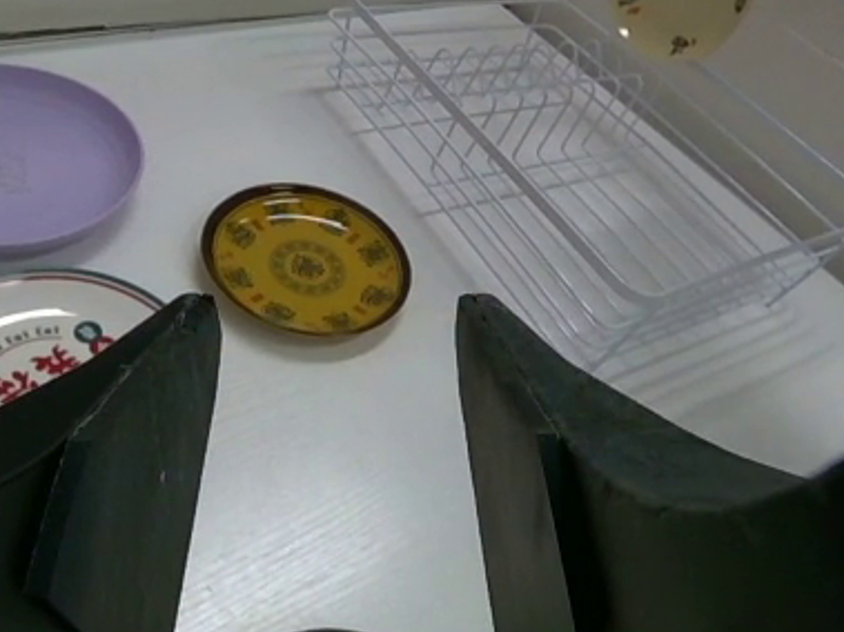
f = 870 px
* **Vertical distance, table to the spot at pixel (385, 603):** 0 in.
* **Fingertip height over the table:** 13 in.
